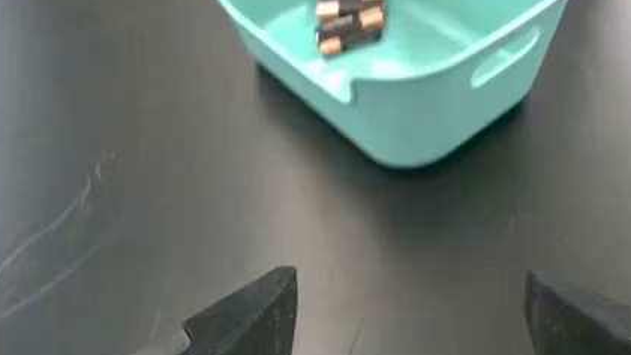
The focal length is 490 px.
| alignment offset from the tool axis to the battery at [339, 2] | left 4 centimetres; up 8 centimetres |
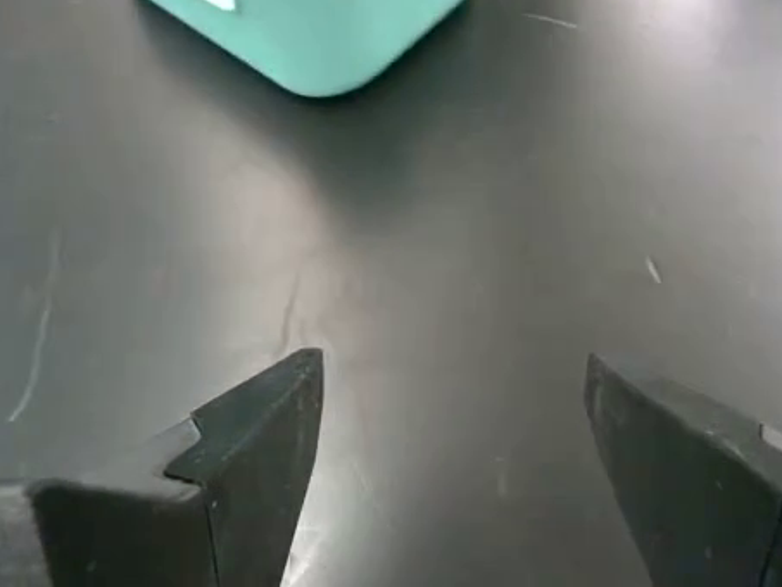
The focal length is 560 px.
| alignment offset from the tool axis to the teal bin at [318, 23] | left 5 centimetres; up 8 centimetres |
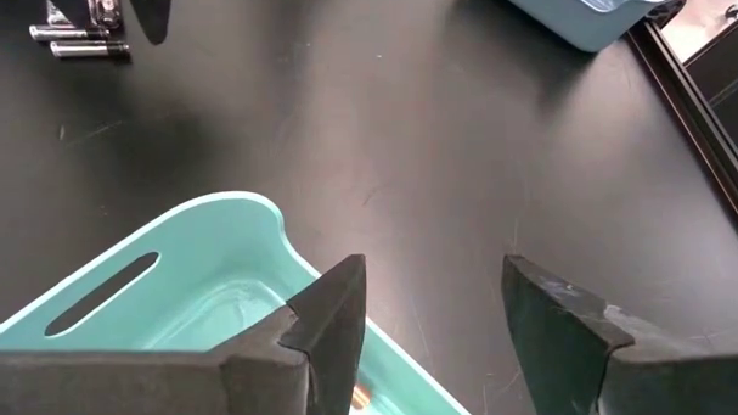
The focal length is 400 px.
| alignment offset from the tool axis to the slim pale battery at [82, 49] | left 23 centimetres; up 6 centimetres |
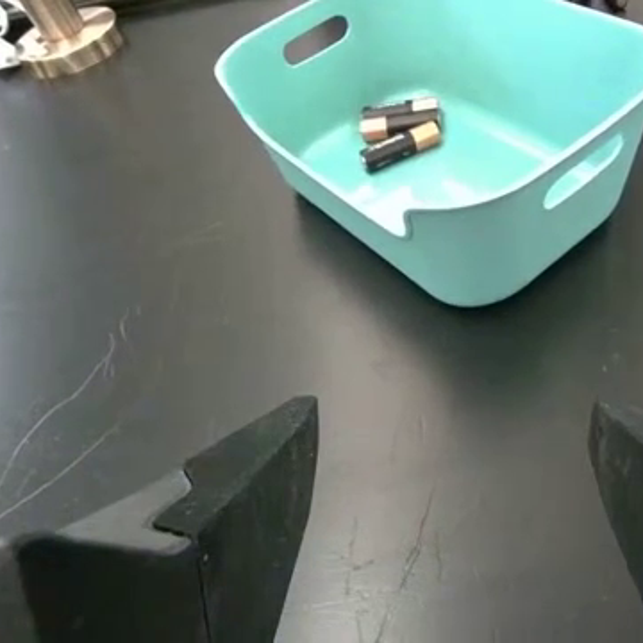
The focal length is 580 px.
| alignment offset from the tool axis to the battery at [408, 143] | left 1 centimetre; up 4 centimetres |
